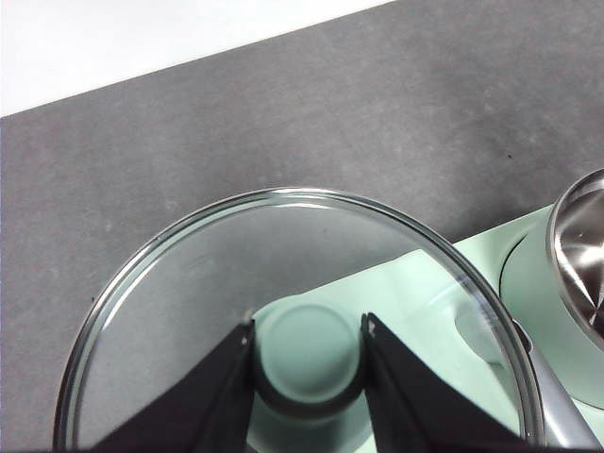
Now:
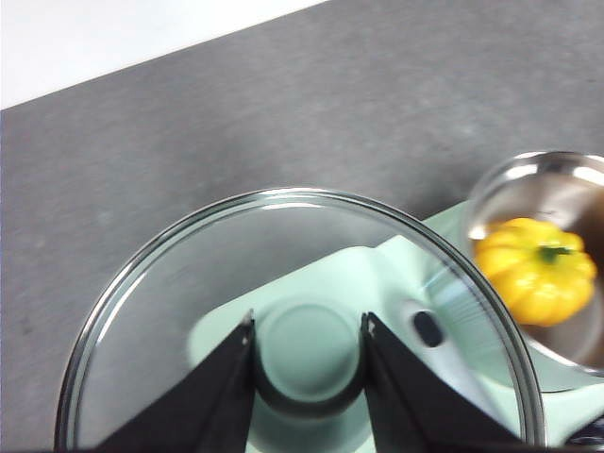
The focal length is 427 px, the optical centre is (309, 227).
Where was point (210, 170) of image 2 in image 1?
[269, 165]
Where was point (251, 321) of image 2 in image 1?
on the gripper
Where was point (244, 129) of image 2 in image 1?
[304, 127]
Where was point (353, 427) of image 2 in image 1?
moved
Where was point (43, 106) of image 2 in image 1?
[107, 94]
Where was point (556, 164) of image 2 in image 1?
out of view
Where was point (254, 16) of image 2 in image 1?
[316, 15]
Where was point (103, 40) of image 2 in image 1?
[170, 32]
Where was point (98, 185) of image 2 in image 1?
[160, 175]
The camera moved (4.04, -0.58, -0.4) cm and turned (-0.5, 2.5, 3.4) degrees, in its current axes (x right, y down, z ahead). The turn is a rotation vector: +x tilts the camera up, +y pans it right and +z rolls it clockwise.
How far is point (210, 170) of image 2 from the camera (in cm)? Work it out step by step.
Match in image 1: (269, 165)
Lens distortion: small
Without the rotation = (269, 165) rotated by (0.5, -2.5, -3.4) degrees = (246, 164)
Disparity in x = 246 - 210 = 36 px
Pixels from centre = 246 - 309 = -63 px
Depth = (focal length * move right - pixels from centre * move ahead) / disparity = (427 * 4.04 - (-63) * (-0.4)) / 36 = (1725.08 - 25.2) / 36 = 1699.88 / 36 = 47.2 cm
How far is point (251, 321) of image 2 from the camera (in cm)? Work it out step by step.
Match in image 1: it moves with the camera, so can't triangulate
Depth: about 11.7 cm
